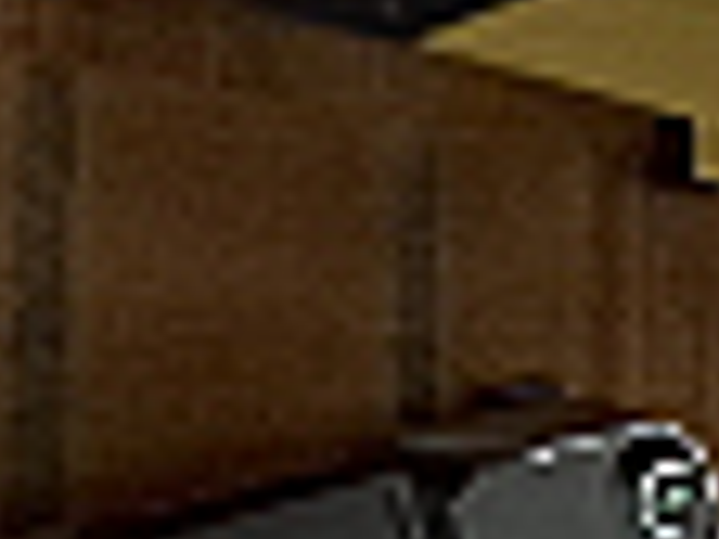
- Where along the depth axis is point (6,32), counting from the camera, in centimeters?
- Relative to the camera, point (6,32) sits at a depth of 94.9 cm.
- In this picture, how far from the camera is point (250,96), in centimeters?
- The range from the camera to point (250,96) is 102.6 cm.
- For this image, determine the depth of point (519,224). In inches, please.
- Along the camera's viewing axis, point (519,224) is 44.6 in out.
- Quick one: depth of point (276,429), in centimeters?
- The range from the camera to point (276,429) is 101.6 cm.
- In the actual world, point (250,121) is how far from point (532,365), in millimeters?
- The distance of point (250,121) from point (532,365) is about 352 mm.
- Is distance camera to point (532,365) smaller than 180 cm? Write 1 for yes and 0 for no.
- 1
